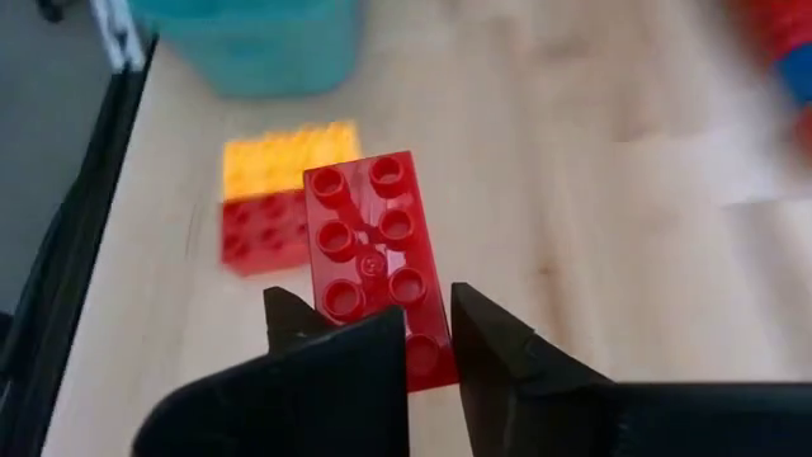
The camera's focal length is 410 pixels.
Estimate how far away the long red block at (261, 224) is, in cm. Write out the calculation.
Physical size ≈ 3.5 cm
Opposite edges: (257, 196), (269, 271)
Apparent size = √((269 − 257)² + (271 − 196)²) = 76 px
Distance from the camera = focal length × physical size / apparent size = 410 × 3.5 / 76 = 18.9 cm
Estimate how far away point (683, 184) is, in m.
0.207
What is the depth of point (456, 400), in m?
0.171
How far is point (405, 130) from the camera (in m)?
0.227
